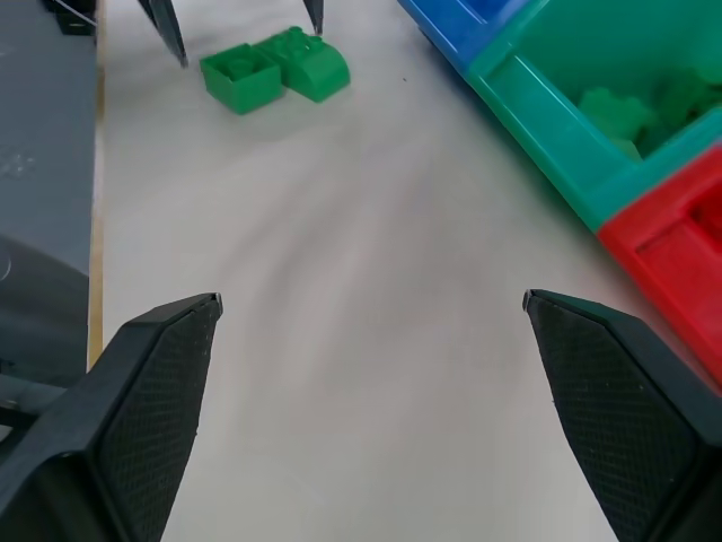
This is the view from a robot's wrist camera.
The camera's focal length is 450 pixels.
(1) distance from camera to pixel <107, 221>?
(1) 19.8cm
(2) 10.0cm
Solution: 1
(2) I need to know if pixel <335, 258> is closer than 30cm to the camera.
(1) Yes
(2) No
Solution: 1
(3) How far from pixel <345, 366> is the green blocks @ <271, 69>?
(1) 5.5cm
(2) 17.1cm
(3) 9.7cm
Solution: 2
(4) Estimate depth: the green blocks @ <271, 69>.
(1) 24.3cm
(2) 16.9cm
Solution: 1
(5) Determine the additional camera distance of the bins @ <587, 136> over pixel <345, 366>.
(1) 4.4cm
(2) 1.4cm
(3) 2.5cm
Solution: 3
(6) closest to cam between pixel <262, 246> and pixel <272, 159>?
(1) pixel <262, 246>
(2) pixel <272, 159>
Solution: 1
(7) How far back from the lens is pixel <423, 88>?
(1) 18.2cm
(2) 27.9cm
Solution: 2
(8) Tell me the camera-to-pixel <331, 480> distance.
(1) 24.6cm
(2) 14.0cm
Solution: 2
